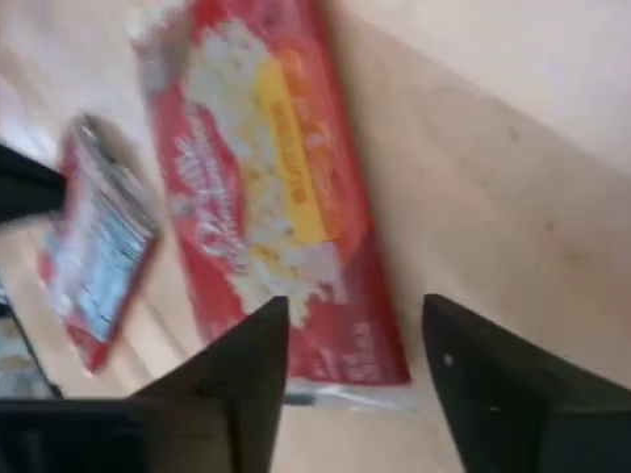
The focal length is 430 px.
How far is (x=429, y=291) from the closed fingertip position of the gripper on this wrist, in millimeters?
33

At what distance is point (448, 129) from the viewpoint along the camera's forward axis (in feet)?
0.390

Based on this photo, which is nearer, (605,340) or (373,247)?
(605,340)

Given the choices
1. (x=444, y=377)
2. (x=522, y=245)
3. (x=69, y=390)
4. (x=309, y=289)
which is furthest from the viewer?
(x=69, y=390)

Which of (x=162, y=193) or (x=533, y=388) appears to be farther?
(x=162, y=193)

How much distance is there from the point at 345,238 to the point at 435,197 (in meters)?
0.029

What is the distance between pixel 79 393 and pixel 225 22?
1.105ft

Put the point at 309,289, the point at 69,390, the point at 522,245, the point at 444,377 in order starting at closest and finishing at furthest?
the point at 444,377
the point at 522,245
the point at 309,289
the point at 69,390

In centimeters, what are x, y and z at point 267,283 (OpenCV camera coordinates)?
(-1.8, 1.7, 15.7)

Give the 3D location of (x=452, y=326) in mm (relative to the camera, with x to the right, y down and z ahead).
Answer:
(28, 18, 86)

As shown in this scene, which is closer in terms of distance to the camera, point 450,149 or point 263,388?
point 263,388

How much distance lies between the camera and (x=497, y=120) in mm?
110

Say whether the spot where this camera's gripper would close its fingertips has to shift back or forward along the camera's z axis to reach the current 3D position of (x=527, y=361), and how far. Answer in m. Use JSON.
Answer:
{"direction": "back", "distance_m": 0.041}

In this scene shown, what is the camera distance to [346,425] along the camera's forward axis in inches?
6.35

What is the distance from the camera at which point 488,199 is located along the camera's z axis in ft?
0.377

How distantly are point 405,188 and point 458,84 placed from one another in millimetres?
33

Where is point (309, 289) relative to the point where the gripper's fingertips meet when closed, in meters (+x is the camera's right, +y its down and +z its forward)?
(-0.012, -0.001, 0.034)

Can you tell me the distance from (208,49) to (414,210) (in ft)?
0.334

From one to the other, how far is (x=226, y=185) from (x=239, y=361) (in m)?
0.106

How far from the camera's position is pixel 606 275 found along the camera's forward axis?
0.100m

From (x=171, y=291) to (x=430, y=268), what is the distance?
0.150 metres

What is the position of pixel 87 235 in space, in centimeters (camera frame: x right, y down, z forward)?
(-14.3, 0.0, 26.4)

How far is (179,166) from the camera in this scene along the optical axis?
0.184 meters

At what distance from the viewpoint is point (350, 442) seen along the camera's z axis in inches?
6.36

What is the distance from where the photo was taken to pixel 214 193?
0.556 feet

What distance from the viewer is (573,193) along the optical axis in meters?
0.102

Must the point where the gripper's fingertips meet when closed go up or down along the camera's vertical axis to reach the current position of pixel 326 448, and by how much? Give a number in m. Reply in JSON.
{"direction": "down", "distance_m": 0.067}
